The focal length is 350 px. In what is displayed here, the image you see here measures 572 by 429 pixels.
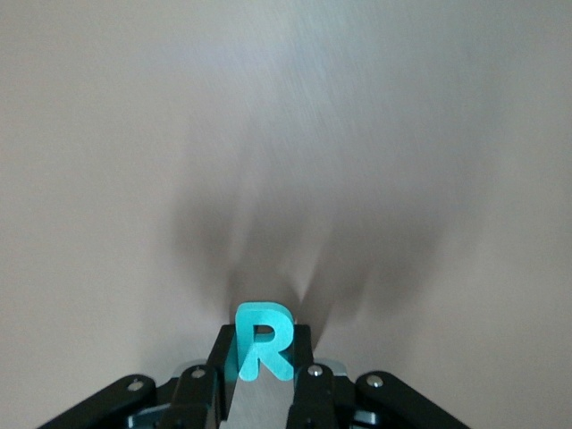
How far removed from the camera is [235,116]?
15.4 centimetres

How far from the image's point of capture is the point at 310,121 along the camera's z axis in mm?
153

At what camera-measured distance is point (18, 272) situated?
0.167 metres

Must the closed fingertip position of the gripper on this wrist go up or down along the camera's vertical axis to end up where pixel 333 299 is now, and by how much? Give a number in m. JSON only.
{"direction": "up", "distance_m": 0.021}

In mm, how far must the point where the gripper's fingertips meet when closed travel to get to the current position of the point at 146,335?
58

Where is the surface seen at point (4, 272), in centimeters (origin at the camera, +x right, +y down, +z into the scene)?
(-13.9, 2.8, 16.8)

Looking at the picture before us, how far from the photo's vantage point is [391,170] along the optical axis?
0.153m

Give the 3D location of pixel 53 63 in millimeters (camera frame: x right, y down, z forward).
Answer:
(-107, -69, 156)

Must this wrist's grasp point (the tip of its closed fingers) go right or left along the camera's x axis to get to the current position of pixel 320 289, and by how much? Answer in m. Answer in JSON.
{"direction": "right", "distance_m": 0.026}

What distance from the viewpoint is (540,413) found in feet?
0.526

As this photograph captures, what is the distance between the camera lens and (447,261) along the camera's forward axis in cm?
15.6

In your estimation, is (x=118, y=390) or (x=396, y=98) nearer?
(x=118, y=390)

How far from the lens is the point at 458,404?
16.2cm

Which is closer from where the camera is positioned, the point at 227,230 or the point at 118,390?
the point at 118,390

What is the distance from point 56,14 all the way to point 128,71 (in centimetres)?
4.0

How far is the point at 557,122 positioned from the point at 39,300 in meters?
0.252

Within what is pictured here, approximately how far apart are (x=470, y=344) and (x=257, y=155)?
5.16 inches

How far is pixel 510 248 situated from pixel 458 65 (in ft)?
0.274

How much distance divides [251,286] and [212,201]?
0.142 ft

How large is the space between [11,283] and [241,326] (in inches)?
4.70

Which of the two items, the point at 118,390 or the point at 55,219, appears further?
the point at 55,219

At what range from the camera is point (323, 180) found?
0.509 ft

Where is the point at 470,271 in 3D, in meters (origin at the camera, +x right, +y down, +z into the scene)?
(0.083, 0.025, 0.155)

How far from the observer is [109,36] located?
153mm

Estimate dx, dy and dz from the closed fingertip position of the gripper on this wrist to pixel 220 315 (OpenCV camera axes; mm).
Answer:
(-21, -12, 0)
